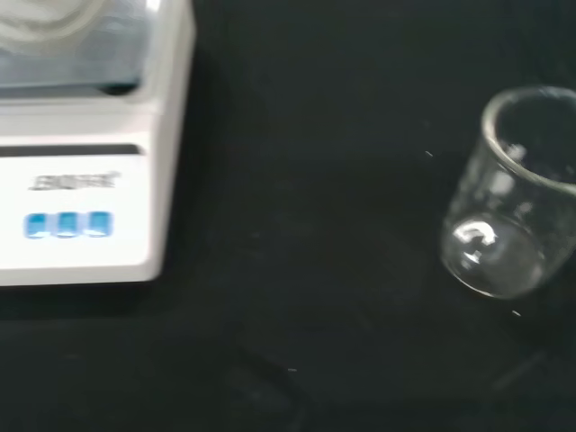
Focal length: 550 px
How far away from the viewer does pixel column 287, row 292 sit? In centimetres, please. 30.0
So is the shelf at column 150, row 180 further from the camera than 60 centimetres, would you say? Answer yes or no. not in view
